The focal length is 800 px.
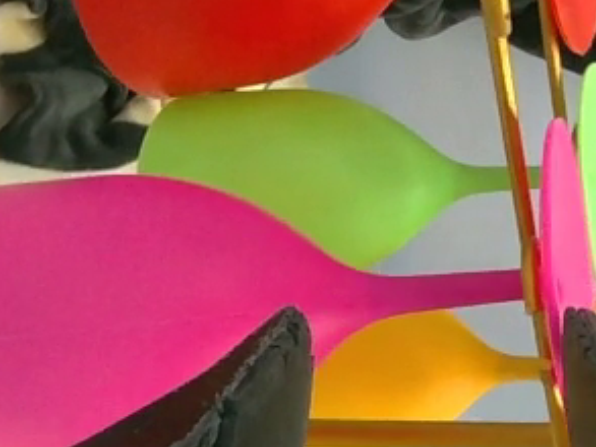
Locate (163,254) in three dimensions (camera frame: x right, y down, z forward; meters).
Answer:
(-0.030, 0.007, 0.192)

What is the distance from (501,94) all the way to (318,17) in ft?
0.372

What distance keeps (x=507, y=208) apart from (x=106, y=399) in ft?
2.104

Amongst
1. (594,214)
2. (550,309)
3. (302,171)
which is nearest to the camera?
(550,309)

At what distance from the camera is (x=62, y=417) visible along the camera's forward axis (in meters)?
0.193

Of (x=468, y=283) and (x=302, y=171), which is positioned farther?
(x=302, y=171)

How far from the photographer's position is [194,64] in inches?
11.60

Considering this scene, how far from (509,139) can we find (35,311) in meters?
0.115

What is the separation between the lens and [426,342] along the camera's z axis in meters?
0.313

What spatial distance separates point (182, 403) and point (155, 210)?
103mm

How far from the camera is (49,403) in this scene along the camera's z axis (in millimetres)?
193

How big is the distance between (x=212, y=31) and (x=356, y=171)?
69mm

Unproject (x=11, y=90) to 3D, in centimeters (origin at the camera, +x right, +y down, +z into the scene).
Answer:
(-15.9, -7.5, 47.8)

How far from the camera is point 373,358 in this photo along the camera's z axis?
311mm

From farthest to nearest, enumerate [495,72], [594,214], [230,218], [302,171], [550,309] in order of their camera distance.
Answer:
[302,171] → [594,214] → [230,218] → [495,72] → [550,309]

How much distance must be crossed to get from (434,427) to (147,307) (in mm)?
119

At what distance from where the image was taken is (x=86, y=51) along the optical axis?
495 mm

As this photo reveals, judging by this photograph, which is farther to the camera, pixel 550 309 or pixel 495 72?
pixel 495 72

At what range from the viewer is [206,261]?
0.631 feet

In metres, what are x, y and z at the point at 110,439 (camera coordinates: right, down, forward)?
(-0.020, 0.024, 0.091)

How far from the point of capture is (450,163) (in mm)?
285

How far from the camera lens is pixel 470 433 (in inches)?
9.93
